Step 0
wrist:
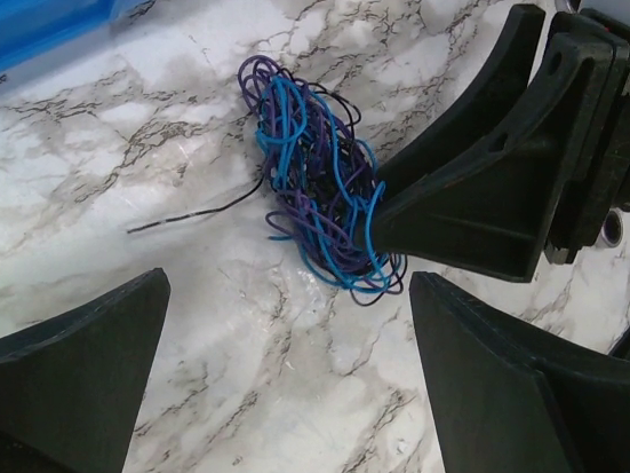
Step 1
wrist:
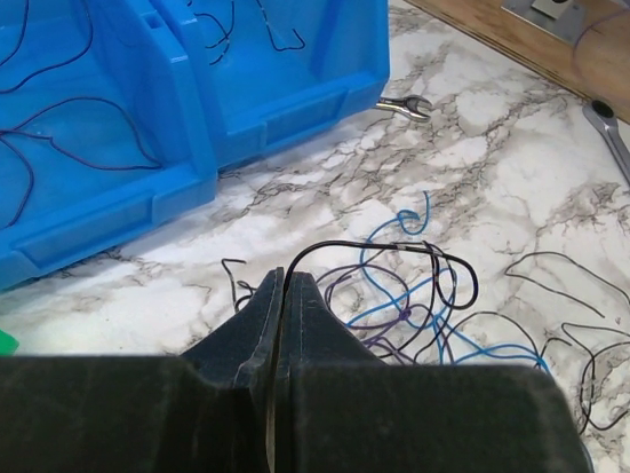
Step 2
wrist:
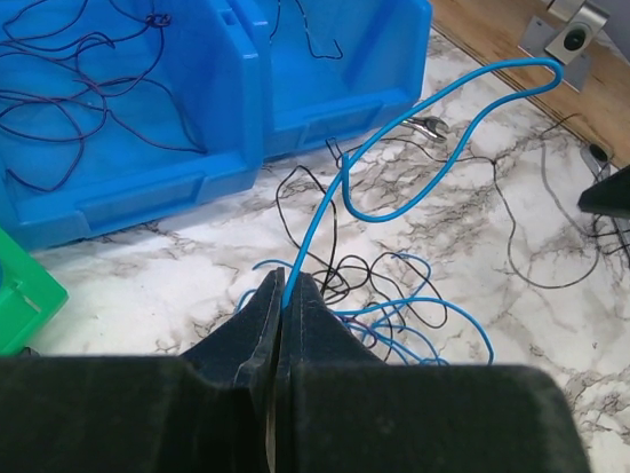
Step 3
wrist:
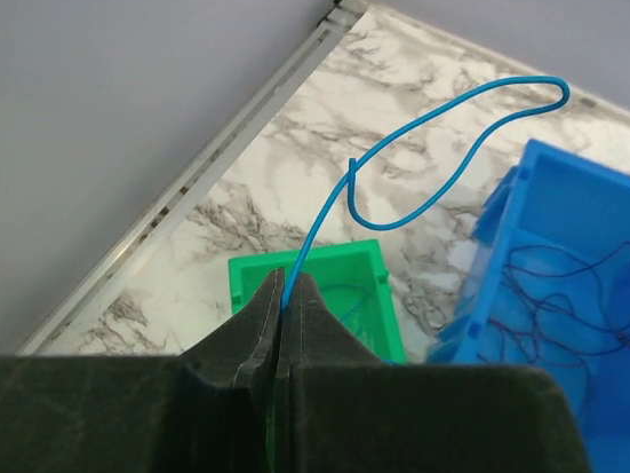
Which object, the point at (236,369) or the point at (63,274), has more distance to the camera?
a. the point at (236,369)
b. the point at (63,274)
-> b. the point at (63,274)
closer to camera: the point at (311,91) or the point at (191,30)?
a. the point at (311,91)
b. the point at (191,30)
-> b. the point at (191,30)
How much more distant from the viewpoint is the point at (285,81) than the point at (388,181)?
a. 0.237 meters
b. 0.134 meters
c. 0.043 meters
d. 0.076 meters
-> d. 0.076 meters
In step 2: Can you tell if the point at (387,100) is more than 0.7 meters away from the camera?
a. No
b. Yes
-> a. No
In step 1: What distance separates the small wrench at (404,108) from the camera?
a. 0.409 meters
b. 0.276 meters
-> a. 0.409 meters
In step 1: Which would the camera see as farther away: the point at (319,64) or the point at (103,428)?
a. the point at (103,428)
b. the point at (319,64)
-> b. the point at (319,64)
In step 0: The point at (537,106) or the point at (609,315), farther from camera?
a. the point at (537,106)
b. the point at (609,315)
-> b. the point at (609,315)
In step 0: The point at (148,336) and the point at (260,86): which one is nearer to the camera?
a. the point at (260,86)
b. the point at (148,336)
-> b. the point at (148,336)
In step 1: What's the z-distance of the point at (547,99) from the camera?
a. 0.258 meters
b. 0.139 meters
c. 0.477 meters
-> c. 0.477 meters
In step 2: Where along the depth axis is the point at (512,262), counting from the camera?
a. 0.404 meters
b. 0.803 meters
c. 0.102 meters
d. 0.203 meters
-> a. 0.404 meters
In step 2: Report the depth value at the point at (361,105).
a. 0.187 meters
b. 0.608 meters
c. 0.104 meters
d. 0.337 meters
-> d. 0.337 meters
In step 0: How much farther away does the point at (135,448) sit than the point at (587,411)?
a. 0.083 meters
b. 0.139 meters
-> b. 0.139 meters
